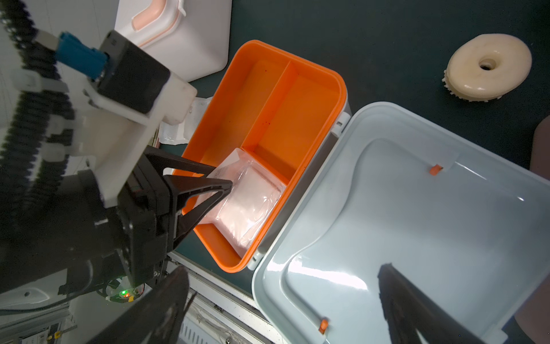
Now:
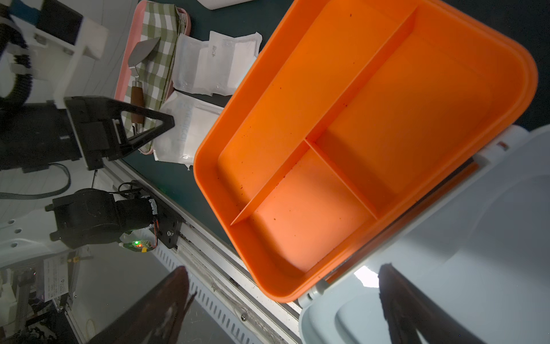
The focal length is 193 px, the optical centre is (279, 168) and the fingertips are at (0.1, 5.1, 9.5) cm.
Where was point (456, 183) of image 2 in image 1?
[329, 153]
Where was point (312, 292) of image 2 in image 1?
[255, 255]
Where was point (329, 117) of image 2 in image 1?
[258, 133]
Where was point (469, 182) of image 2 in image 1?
[334, 151]
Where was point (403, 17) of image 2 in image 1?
[285, 67]
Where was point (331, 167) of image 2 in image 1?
[261, 164]
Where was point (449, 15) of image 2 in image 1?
[304, 63]
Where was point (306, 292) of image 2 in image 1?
[251, 257]
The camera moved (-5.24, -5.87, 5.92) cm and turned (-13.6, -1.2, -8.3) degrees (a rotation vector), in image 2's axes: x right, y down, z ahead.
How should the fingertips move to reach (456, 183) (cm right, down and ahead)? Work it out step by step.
Match in image 1: (329, 153)
Lens distortion: small
Without the rotation = (329, 153) rotated by (13.6, 1.2, 8.3) degrees = (341, 113)
Disparity in x = 341 − 456 = -115 px
Pixels from centre = 341 − 279 = 62 px
Depth = (focal length × move right − pixels from centre × move ahead) ÷ disparity = (193 × (-5.24) − 62 × 5.92) ÷ (-115) = (-1011.32 − 367.04) ÷ (-115) = -1378.36 ÷ (-115) = 12.0 cm
Right of the camera = (x − centre x) × depth ÷ focal length = (456 − 279) × 12.0 ÷ 193 = 11.0 cm
Down from the camera = (y − centre y) × depth ÷ focal length = (183 − 168) × 12.0 ÷ 193 = 0.9 cm
From the fingertips = (right, down, depth) − fingertips = (11.0, 0.9, 12.0) − (0.1, 5.1, 9.5) = (10.9, -4.2, 2.5) cm
Between the fingers? no
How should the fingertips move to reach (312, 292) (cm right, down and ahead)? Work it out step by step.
Match in image 1: (255, 255)
Lens distortion: small
Without the rotation = (255, 255) rotated by (13.6, 1.2, 8.3) degrees = (252, 201)
Disparity in y = 201 − 292 = -91 px
Pixels from centre = 201 − 168 = 33 px
Depth = (focal length × move down − pixels from centre × move ahead) ÷ disparity = (193 × (-5.87) − 33 × 5.92) ÷ (-91) = (-1132.91 − 195.36) ÷ (-91) = -1328.27 ÷ (-91) = 14.6 cm
Right of the camera ≈ 2.5 cm
Down from the camera ≈ 8.8 cm
From the fingertips = (right, down, depth) − fingertips = (2.5, 8.8, 14.6) − (0.1, 5.1, 9.5) = (2.4, 3.7, 5.1) cm
Between the fingers? no
